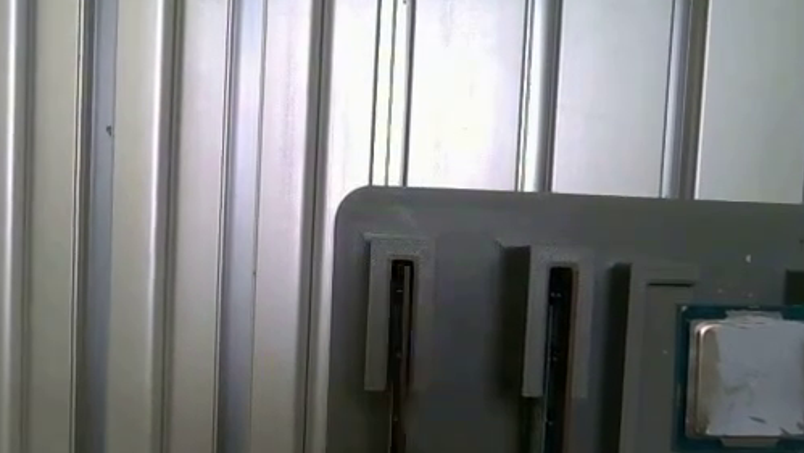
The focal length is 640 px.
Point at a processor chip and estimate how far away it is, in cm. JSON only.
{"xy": [750, 378], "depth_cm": 15.5}
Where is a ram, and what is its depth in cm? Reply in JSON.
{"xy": [400, 368], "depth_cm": 16.0}
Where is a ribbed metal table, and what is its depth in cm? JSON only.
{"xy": [79, 241], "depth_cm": 17.2}
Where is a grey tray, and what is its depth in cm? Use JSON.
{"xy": [482, 228], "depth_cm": 16.4}
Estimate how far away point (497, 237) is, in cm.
16.4
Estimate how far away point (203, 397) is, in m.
0.174
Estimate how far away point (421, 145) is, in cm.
17.0
